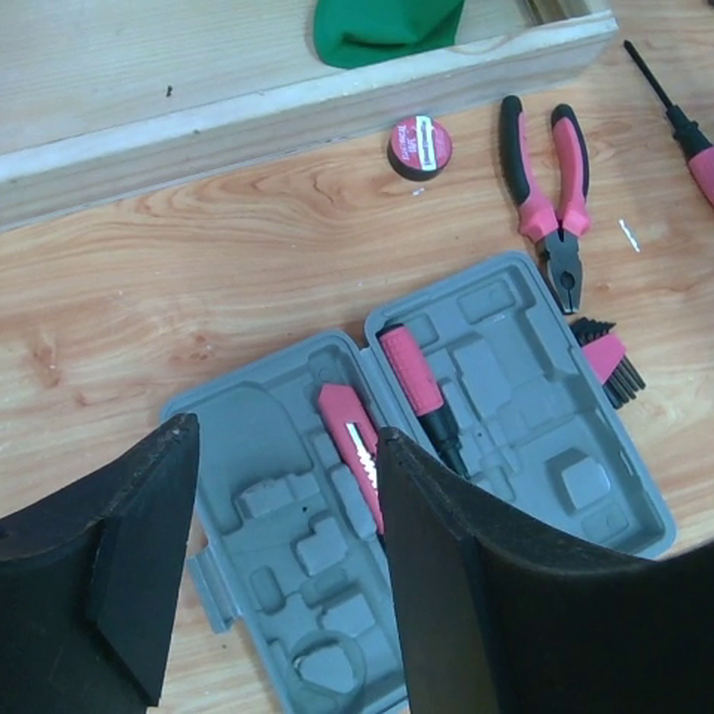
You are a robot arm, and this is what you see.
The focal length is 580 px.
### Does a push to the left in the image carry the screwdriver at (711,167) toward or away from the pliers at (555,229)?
toward

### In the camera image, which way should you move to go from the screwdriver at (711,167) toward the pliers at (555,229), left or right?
left

